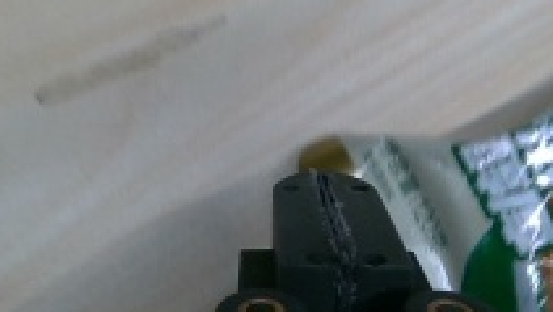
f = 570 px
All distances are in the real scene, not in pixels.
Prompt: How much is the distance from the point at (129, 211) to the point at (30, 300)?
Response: about 2.7 cm

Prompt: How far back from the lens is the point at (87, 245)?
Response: about 12.0 cm

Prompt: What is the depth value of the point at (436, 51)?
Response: about 13.6 cm

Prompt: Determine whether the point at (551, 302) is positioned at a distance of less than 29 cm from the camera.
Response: yes

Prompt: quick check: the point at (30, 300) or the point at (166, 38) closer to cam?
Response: the point at (30, 300)

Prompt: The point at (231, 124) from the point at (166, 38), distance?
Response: about 2.7 cm

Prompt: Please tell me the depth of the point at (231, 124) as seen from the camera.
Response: about 13.0 cm

